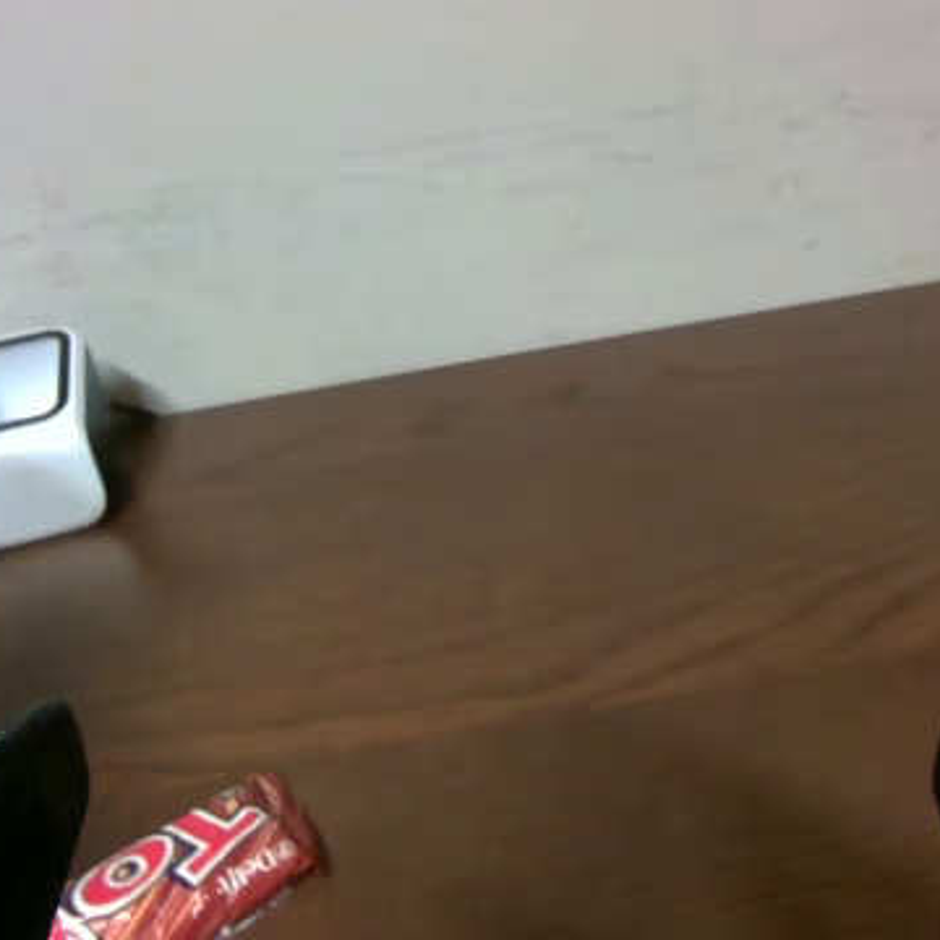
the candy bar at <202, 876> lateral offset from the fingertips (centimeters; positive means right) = -8.9
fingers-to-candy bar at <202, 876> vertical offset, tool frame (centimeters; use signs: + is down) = +14.5
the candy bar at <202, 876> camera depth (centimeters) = 25.2
